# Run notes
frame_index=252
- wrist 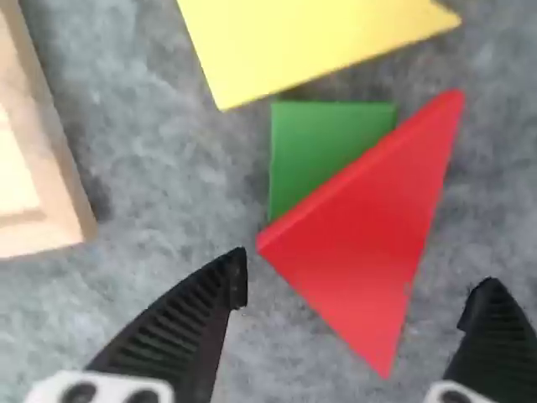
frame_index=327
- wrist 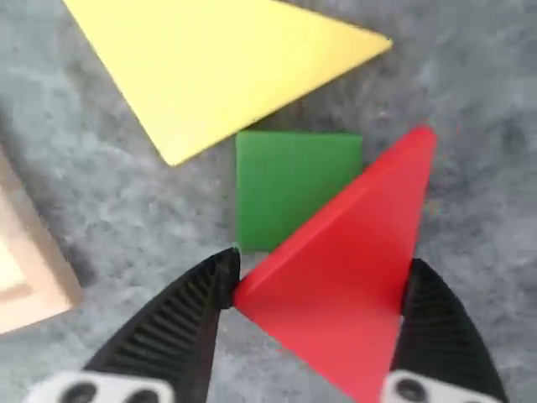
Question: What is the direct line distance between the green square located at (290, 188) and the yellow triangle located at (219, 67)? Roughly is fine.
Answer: 0.04m

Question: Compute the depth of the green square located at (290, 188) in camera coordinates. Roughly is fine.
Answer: 0.11m

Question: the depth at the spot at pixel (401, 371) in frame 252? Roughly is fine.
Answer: 0.14m

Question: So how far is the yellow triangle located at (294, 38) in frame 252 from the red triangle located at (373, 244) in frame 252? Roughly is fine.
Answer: 0.06m

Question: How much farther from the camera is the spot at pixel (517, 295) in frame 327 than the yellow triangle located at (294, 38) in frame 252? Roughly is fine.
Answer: 0.02m

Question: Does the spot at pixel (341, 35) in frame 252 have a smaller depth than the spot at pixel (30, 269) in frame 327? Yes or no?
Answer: yes

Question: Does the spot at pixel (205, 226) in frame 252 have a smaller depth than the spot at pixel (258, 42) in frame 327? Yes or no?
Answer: no

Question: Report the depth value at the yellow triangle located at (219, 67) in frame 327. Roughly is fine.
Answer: 0.10m

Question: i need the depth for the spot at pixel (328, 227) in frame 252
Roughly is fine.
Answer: 0.11m

